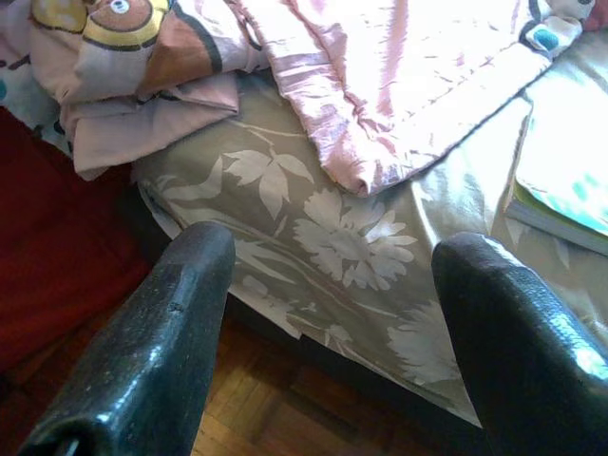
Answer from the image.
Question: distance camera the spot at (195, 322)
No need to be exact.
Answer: 3 inches

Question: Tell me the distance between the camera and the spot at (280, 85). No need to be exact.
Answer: 14 inches

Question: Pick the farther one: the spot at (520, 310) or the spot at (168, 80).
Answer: The spot at (168, 80)

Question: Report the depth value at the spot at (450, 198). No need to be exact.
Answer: 13 inches

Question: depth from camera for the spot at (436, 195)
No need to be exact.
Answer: 13 inches

